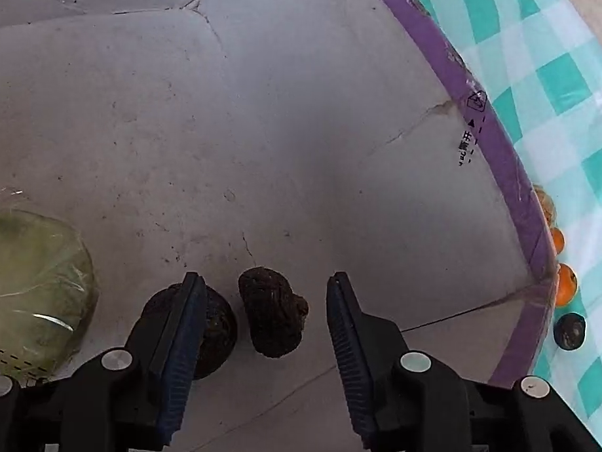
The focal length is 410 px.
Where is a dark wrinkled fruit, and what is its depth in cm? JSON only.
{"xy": [275, 311], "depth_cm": 15.6}
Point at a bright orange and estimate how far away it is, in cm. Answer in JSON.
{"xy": [566, 279], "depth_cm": 31.2}
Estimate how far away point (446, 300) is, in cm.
16.7
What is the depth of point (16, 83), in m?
0.179
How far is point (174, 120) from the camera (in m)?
0.216
